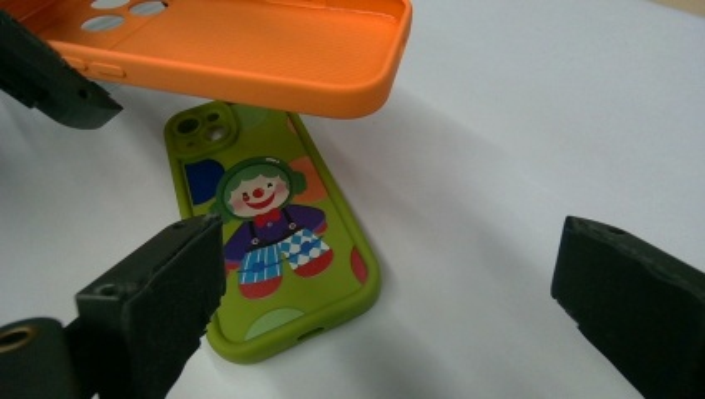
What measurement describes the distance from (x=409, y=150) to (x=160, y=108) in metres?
0.164

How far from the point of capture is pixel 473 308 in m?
0.150

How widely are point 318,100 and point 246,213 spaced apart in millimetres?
83

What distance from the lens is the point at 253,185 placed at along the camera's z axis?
179 mm

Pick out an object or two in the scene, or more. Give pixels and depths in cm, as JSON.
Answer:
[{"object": "green case", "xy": [275, 241], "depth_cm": 16.1}]

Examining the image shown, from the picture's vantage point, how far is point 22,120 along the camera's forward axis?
0.778 ft

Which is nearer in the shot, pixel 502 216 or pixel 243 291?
pixel 243 291

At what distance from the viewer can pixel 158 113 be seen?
0.759 ft

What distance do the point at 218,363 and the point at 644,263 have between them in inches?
5.67

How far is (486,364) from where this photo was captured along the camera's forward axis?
13.8 centimetres

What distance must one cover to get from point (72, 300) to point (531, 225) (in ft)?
0.709

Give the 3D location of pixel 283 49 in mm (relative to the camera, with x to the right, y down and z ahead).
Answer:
(-26, -57, 136)

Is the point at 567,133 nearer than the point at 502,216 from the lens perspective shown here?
No

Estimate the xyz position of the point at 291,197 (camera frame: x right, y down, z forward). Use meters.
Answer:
(-0.029, -0.002, 0.174)

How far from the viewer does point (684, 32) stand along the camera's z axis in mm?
242

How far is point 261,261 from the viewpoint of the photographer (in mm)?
156

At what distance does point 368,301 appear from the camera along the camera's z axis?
0.147 meters
